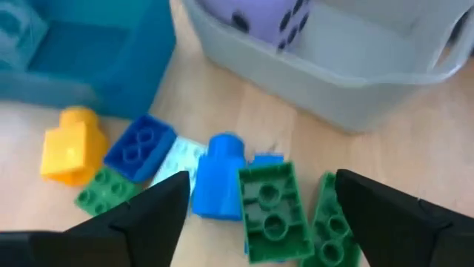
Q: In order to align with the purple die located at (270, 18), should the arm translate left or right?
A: right
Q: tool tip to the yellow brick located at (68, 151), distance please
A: about 145mm
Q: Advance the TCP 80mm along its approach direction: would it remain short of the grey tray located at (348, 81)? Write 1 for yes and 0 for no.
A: 0
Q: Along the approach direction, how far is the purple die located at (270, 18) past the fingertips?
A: about 87mm
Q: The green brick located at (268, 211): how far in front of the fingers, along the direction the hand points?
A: about 8mm
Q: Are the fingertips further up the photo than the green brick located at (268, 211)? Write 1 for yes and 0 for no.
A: 1
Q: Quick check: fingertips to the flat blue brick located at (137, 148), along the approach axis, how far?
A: about 67mm
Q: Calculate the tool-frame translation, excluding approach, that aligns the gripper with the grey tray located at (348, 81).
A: right: 56mm and up: 37mm
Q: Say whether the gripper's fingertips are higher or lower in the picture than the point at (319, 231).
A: higher
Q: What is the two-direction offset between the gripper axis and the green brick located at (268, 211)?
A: right: 5mm and down: 25mm
